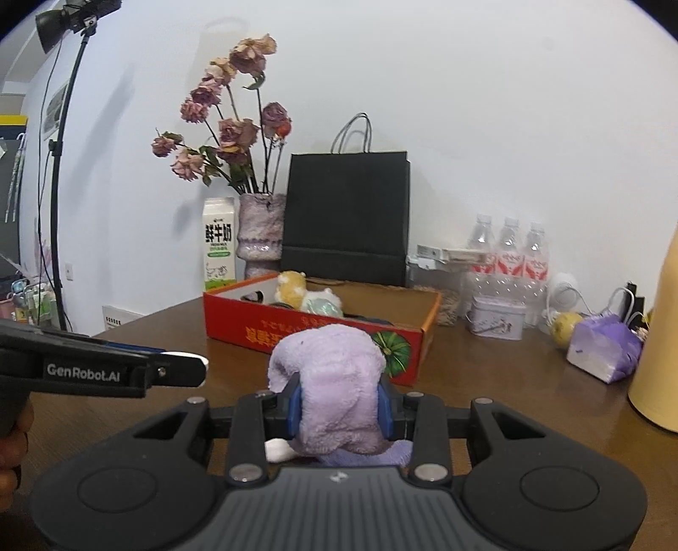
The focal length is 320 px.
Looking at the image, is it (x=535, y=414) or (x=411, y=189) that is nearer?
(x=535, y=414)

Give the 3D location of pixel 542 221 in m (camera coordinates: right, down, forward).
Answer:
(0.436, -0.182, 0.562)

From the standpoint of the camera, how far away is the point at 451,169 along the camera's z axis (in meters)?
0.601

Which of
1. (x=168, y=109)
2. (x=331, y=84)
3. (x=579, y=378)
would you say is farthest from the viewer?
(x=168, y=109)

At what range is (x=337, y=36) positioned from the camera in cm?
58.4

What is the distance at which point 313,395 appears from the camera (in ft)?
0.376

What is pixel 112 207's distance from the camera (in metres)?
0.942

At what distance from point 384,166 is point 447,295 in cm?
26.5

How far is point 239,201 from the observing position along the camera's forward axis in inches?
25.66

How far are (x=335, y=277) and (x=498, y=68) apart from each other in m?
0.622

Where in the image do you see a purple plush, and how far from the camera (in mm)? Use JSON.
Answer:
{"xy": [335, 390], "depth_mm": 116}

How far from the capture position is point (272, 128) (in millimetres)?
519

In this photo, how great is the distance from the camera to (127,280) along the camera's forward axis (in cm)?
98.4

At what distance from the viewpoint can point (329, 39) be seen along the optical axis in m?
0.592

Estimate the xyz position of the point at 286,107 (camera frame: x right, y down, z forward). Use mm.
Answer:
(-136, -499, 672)

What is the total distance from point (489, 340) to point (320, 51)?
781 millimetres

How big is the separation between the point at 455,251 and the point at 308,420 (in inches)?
17.84

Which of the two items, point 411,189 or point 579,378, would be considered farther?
point 411,189
